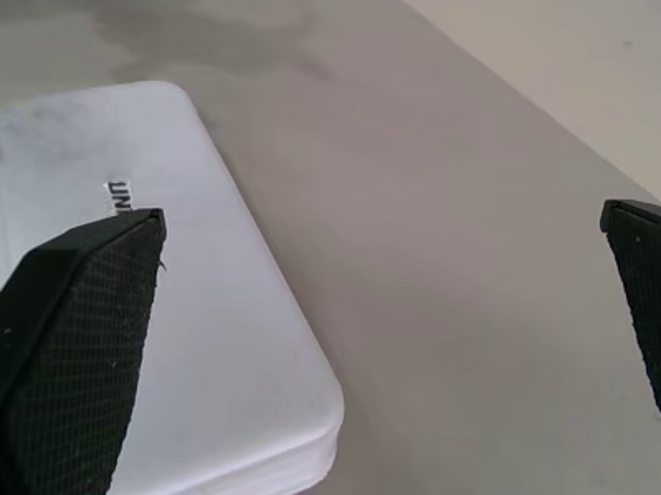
Query: What is the depth value of the spot at 131,339? Tell me briefly.
Result: About 8.9 cm from the camera.
Query: What is the depth value of the spot at 347,4? Tell me briefly.
Result: About 44.4 cm from the camera.
Query: What is the depth value of the spot at 101,129? Tell me briefly.
Result: About 27.2 cm from the camera.
Query: What is the depth value of the spot at 237,428? Tell me briefly.
Result: About 17.6 cm from the camera.
Query: What is the depth value of the spot at 293,368? Tell me briefly.
Result: About 19.3 cm from the camera.
Query: What is the depth value of the spot at 109,131? Tell me briefly.
Result: About 27.2 cm from the camera.
Query: For this image, is the spot at 313,393 less than 40 cm away from the camera? Return a boolean.
Result: True
Query: Next, the distance between the spot at 131,339 and the spot at 109,131. Tell me briefly.
Result: It's about 20.4 cm.
